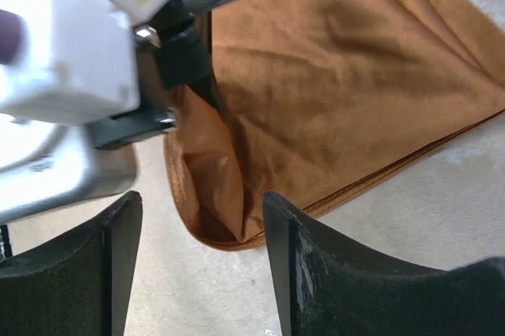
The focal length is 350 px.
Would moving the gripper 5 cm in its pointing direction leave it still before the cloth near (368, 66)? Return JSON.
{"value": true}
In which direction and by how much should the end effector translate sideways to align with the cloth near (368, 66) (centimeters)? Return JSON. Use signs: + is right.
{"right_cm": 9.8}
